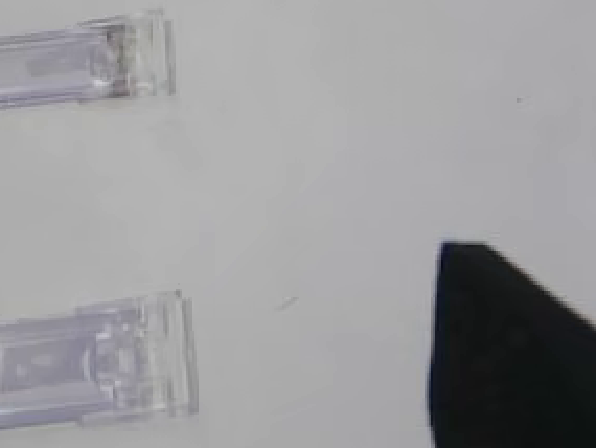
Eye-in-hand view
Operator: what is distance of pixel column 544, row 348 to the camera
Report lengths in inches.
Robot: 3.8 inches or so.
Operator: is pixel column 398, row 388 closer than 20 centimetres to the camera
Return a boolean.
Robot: false
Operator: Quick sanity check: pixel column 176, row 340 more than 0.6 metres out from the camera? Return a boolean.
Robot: false
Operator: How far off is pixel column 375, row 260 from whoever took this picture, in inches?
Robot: Estimated at 13.9 inches.
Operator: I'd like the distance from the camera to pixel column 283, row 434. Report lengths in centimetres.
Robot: I'd say 32.4 centimetres.
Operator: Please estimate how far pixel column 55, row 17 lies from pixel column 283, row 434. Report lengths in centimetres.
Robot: I'd say 19.4 centimetres.
